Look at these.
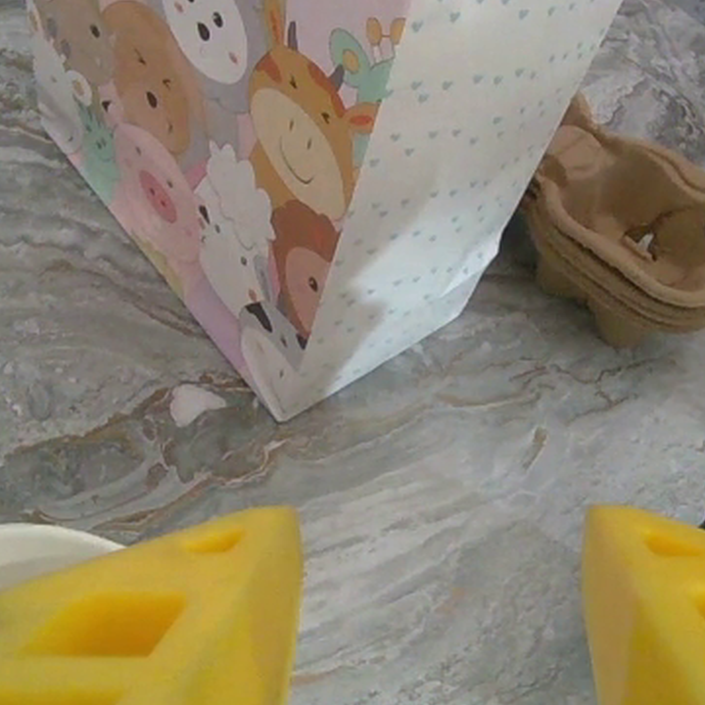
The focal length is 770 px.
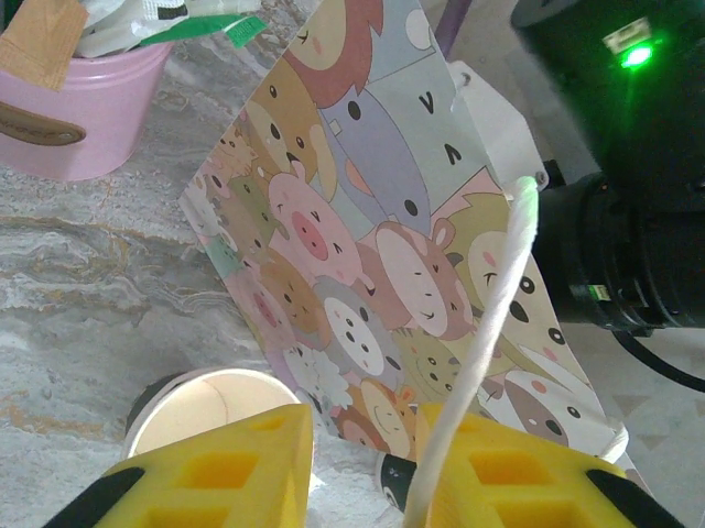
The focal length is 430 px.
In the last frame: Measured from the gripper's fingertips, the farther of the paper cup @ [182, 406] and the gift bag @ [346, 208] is the paper cup.
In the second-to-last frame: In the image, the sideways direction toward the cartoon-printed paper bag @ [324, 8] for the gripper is left.
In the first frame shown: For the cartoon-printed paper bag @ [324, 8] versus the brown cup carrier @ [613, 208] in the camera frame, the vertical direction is up.
